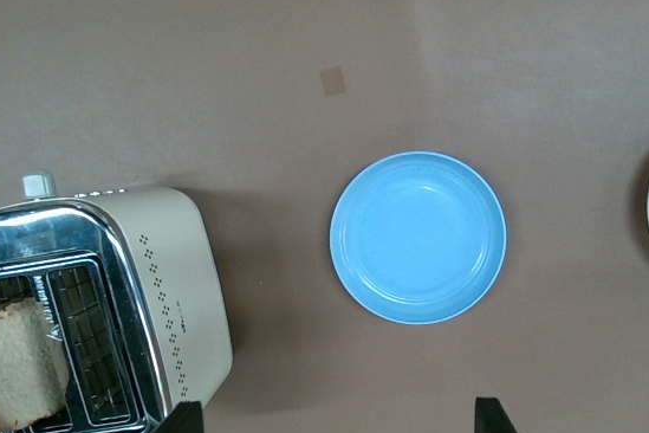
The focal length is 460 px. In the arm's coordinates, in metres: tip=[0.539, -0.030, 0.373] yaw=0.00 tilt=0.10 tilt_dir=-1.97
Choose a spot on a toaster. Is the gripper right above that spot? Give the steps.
Toaster: pixel (116, 263)
Going straight down, the gripper lands at: (374, 232)
Error right in the picture ≈ -0.202 m
Error up in the picture ≈ 0.008 m, after correcting for the viewing angle (in raw pixels, the point is below the landing spot)
Picture right, in the arm's axes = (cos(yaw), sin(yaw)) = (cos(0.00), sin(0.00)) = (1.000, 0.000)
Picture up, in the arm's axes = (-sin(yaw), cos(yaw)) = (0.000, 1.000)
Move = error right × picture right + error up × picture up = -0.202 × (1.000, 0.000) + 0.008 × (0.000, 1.000) = (-0.202, 0.008) m
New position = tip + move = (0.539, -0.030) + (-0.202, 0.008) = (0.337, -0.022) m
Distance to move = √((-0.202)² + 0.008²) = 0.202 m
Lined up (within 0.02 m)? 0.202 ≥ 0.02, so no
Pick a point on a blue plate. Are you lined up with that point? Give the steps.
Blue plate: pixel (419, 230)
Going straight down, the gripper lands at: (374, 232)
Error right in the picture ≈ 0.051 m
Error up in the picture ≈ 0.001 m
Picture right, in the arm's axes = (cos(yaw), sin(yaw)) = (cos(0.00), sin(0.00)) = (1.000, 0.000)
Picture up, in the arm's axes = (-sin(yaw), cos(yaw)) = (0.000, 1.000)
Move = error right × picture right + error up × picture up = 0.051 × (1.000, 0.000) + 0.001 × (0.000, 1.000) = (0.051, 0.001) m
New position = tip + move = (0.539, -0.030) + (0.051, 0.001) = (0.590, -0.029) m
Distance to move = √(0.051² + 0.001²) = 0.051 m
Lined up (within 0.02 m)? 0.051 ≥ 0.02, so no
